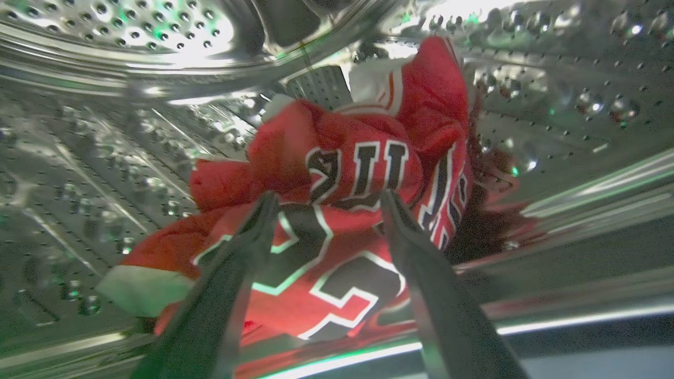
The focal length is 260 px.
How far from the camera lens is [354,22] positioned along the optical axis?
298 mm
